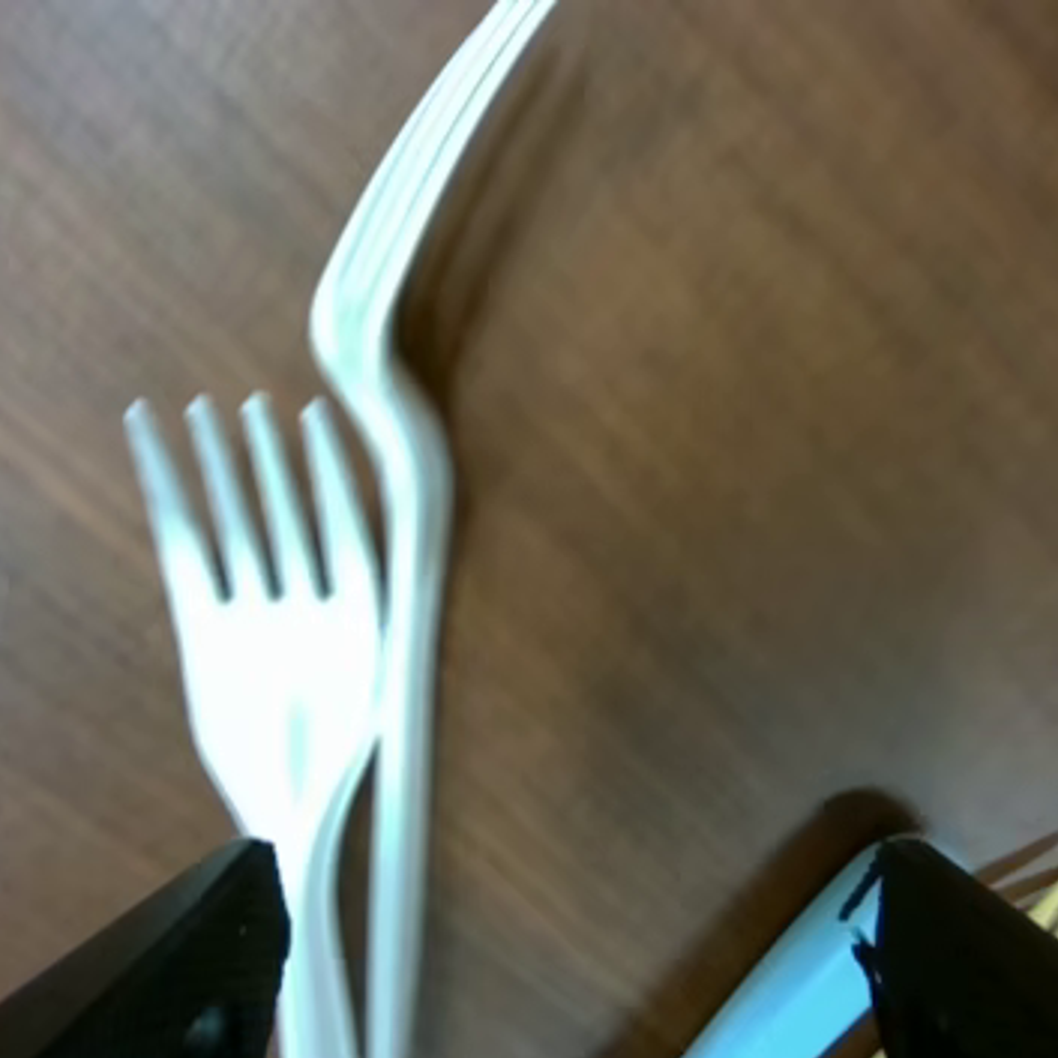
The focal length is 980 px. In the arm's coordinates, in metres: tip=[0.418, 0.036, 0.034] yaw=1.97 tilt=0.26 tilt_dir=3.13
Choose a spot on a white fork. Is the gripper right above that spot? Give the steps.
White fork: pixel (361, 286)
Going straight down, the gripper lands at: (546, 709)
Offset right in the picture ~ -0.023 m
Offset up in the picture ~ 0.059 m
Picture right, in the arm's axes = (cos(yaw), sin(yaw)) = (cos(1.97), sin(1.97)) = (-0.389, 0.921)
Picture up, in the arm's axes = (-sin(yaw), cos(yaw)) = (-0.921, -0.389)
Move = offset right * picture right + offset up * picture up = -0.023 * (-0.389, 0.921) + 0.059 * (-0.921, -0.389) = (-0.045, -0.044) m
New position = tip + move = (0.418, 0.036) + (-0.045, -0.044) = (0.373, -0.008) m
Length of the move = sqrt((-0.045)**2 + (-0.044)**2) = 0.063 m
Lined up (within 0.02 m)? 0.063 >= 0.02, so no
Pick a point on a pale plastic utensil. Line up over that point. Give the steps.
Pale plastic utensil: pixel (274, 642)
Going straight down, the gripper lands at: (546, 709)
Offset right in the picture ~ -0.037 m
Offset up in the picture ~ 0.012 m
Picture right, in the arm's axes = (cos(yaw), sin(yaw)) = (cos(1.97), sin(1.97)) = (-0.389, 0.921)
Picture up, in the arm's axes = (-sin(yaw), cos(yaw)) = (-0.921, -0.389)
Move = offset right * picture right + offset up * picture up = -0.037 * (-0.389, 0.921) + 0.012 * (-0.921, -0.389) = (0.003, -0.039) m
New position = tip + move = (0.418, 0.036) + (0.003, -0.039) = (0.421, -0.003) m
Length of the move = sqrt(0.003**2 + (-0.039)**2) = 0.039 m
Lined up before the move (within 0.02 m)? 0.039 >= 0.02, so no
